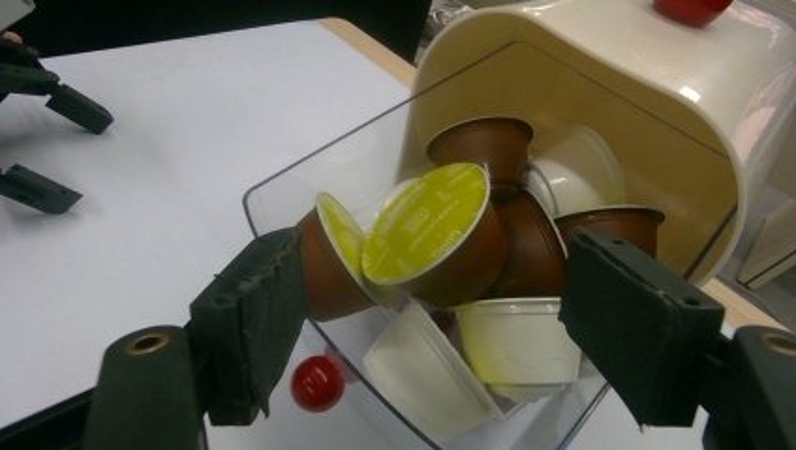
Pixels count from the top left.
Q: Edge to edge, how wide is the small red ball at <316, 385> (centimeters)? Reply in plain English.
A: Width-wise, the small red ball at <316, 385> comes in at 1.6 centimeters.
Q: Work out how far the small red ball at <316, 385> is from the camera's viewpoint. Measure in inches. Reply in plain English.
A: Relative to the camera, the small red ball at <316, 385> sits at a depth of 5.0 inches.
